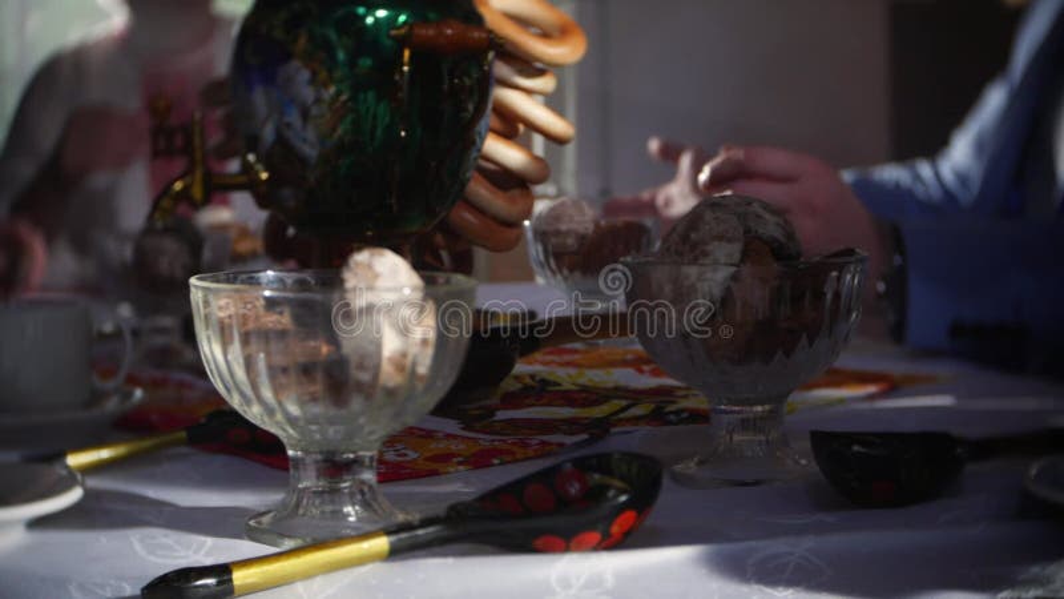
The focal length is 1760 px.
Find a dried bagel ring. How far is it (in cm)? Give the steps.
Position in the image: (532, 113)
Endpoints: (492, 92), (572, 137)
Size in pixels = √((572 - 492)² + (137 - 92)²) = 92 px
Real size ≈ 4.6 cm
Depth = focal length × real size / size in pixels = 1760 × 4.6 / 92 = 88.0 cm
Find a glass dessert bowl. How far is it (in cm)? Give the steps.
Position in the image: (329, 380)
Endpoints: (315, 539), (337, 273)
Size in pixels = √((337 - 315)² + (539 - 273)²) = 267 px
Real size ≈ 9.4 cm
Depth = focal length × real size / size in pixels = 1760 × 9.4 / 267 = 62.0 cm
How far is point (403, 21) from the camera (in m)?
0.682
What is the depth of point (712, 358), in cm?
70.8
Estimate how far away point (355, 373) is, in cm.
61.5
